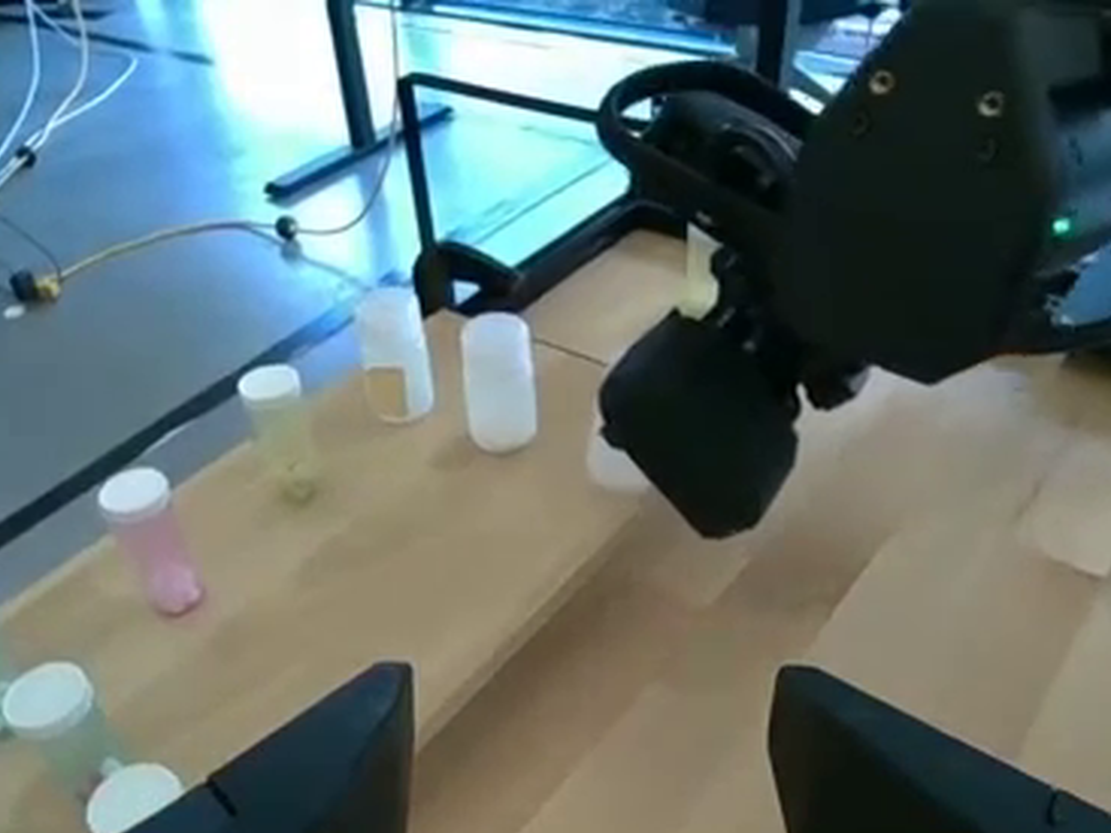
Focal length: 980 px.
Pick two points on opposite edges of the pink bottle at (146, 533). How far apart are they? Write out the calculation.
Physical span ~ 6.5 cm
Opposite edges: (126, 470), (173, 614)
Span in the image = sqrt((173 - 126)**2 + (614 - 470)**2) = 151 px
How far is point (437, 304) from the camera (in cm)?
66.3
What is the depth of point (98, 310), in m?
2.481
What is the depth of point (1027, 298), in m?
0.203
